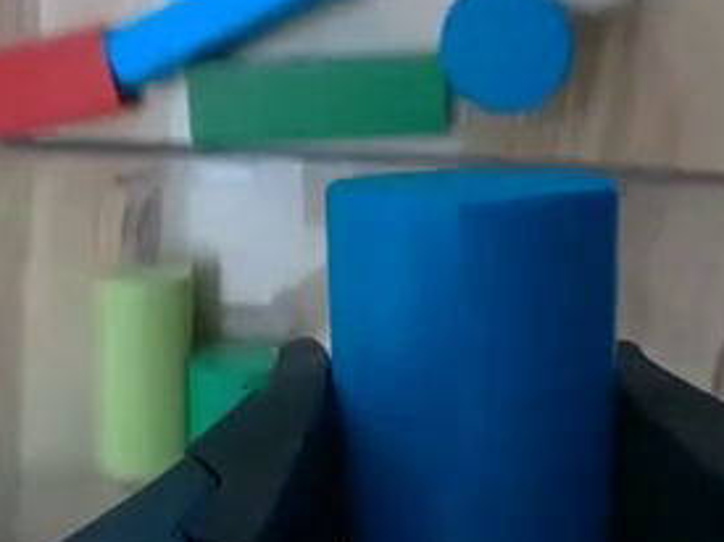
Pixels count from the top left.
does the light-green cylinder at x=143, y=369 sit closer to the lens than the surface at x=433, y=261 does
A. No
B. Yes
A.
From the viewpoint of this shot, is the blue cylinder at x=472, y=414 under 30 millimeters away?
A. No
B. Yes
A.
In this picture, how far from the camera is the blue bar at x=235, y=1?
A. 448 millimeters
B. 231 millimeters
B.
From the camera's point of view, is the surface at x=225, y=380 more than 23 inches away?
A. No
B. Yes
A.
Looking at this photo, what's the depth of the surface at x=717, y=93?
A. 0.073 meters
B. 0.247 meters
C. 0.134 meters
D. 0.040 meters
B.
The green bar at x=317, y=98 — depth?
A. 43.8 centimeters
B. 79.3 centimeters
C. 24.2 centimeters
C.
